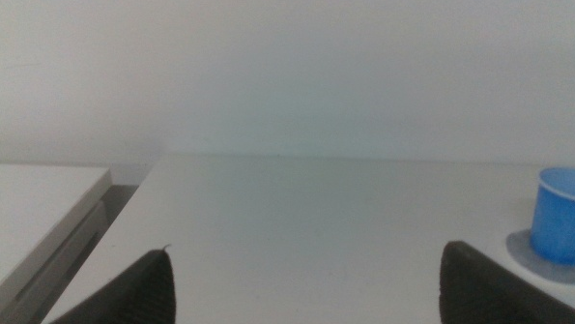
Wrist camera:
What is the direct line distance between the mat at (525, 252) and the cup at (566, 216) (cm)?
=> Around 5.9 centimetres, point to point.
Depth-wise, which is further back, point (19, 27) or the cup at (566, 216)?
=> My answer is point (19, 27).
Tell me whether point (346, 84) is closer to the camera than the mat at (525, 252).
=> nope
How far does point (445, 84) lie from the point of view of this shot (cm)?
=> It's about 59.1 centimetres away.
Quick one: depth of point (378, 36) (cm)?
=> Depth: 56.8 centimetres.
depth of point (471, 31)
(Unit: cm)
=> Its depth is about 55.9 centimetres.
